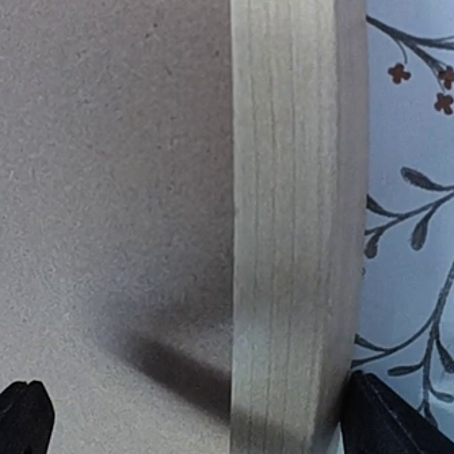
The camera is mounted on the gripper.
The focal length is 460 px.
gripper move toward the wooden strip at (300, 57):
right 0.017 m, then up 0.073 m, then forward 0.012 m
